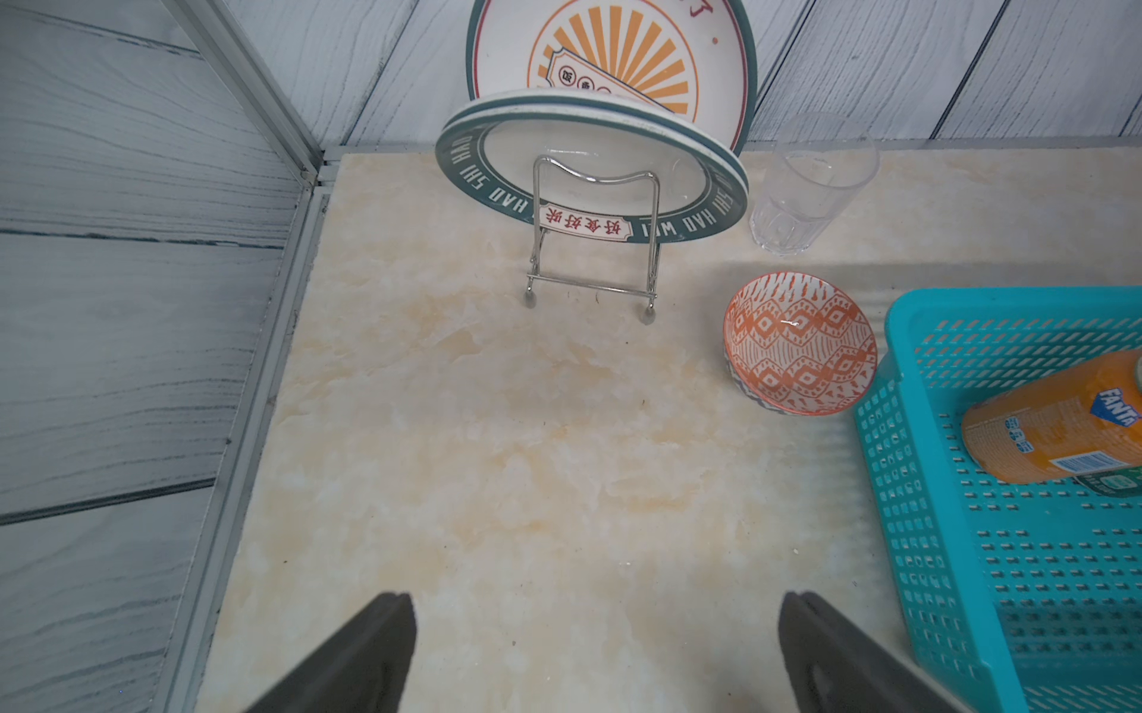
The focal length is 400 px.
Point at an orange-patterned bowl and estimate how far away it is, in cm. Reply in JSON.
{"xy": [799, 343], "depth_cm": 34.9}
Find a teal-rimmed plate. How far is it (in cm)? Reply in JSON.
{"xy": [608, 120], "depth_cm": 17.4}
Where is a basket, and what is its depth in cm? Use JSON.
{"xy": [1017, 562], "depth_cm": 29.9}
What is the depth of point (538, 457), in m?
0.33
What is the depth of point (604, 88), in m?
0.28
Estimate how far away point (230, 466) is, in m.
0.36
